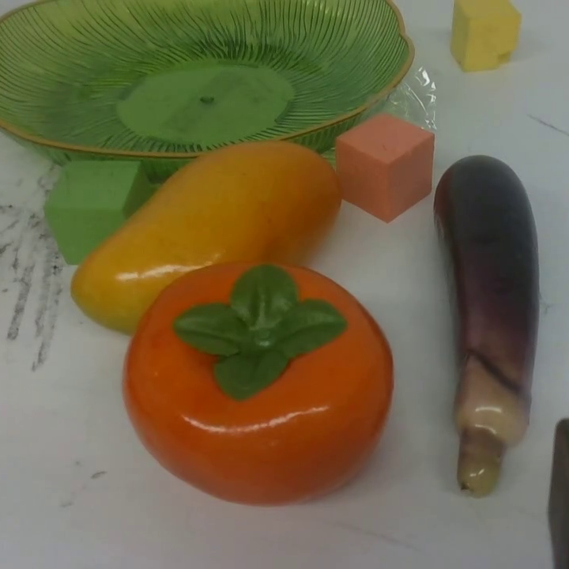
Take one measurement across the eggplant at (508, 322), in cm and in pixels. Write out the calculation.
Physical size ~ 3.1 cm
Edges: (456, 327), (538, 320)
Size in pixels = sqrt((538 - 456)**2 + (327 - 320)**2) = 82 px
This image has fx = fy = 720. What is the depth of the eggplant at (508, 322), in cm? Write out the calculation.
Distance from the camera = focal length * physical size / size in pixels = 720 * 3.1 / 82 = 27.2 cm
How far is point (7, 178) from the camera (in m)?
0.389
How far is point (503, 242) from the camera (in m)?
0.289
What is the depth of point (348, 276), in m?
0.333
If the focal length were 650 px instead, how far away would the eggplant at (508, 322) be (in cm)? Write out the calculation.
Distance from the camera = focal length * physical size / size in pixels = 650 * 3.1 / 82 = 24.6 cm
